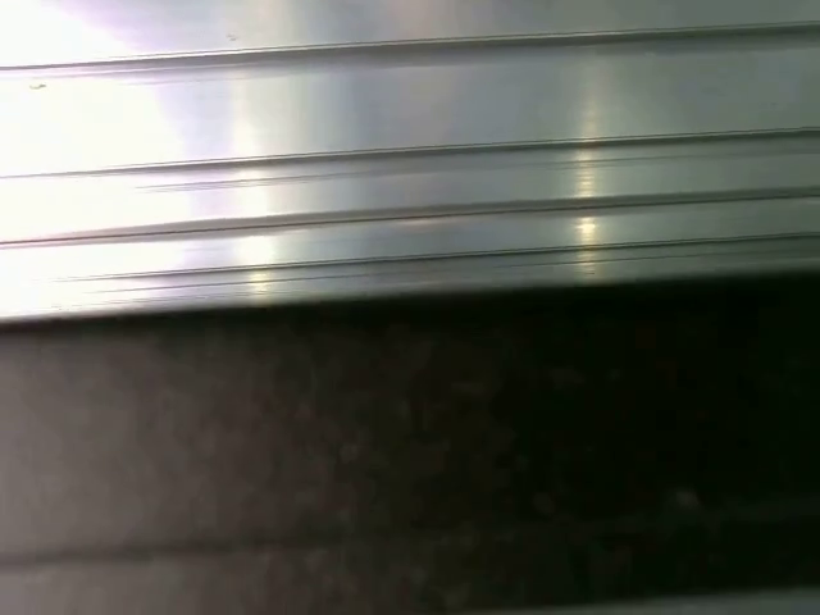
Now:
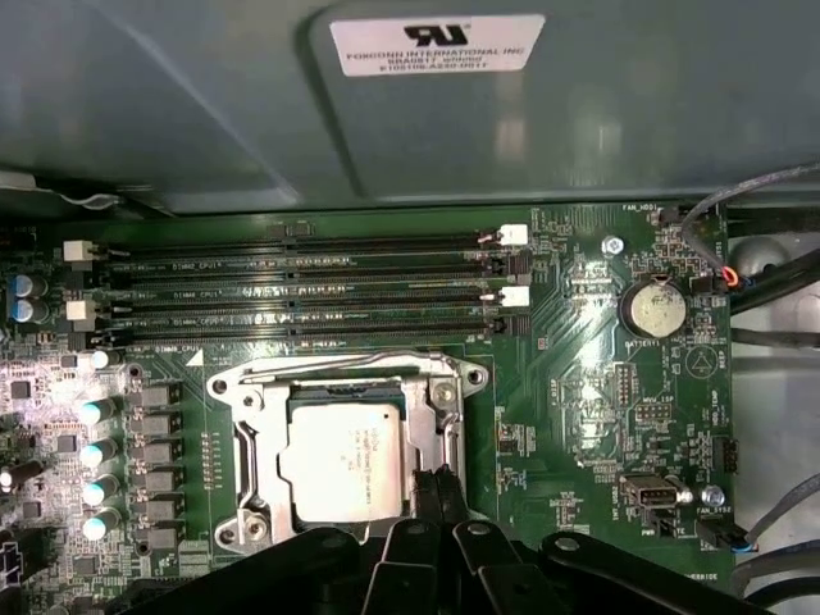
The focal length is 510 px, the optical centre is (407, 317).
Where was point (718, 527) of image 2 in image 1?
out of view
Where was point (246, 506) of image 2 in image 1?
out of view
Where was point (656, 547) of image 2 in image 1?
out of view
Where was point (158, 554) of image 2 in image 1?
out of view
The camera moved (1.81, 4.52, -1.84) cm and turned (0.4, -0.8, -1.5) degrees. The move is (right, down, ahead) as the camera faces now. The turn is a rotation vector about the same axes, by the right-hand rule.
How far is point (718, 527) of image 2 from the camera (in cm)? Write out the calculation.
Same point in image 1: out of view, so can't triangulate
Depth by eye ≈ 18.2 cm
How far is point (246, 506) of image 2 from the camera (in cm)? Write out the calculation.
Same point in image 1: out of view, so can't triangulate
Depth by eye ≈ 18.3 cm
